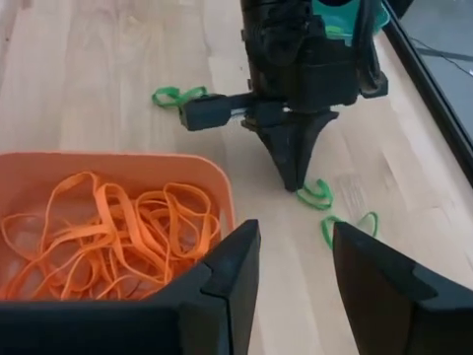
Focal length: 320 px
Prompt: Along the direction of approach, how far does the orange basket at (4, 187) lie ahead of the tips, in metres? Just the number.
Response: 0.088

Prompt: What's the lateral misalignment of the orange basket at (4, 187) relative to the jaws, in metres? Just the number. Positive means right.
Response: -0.176

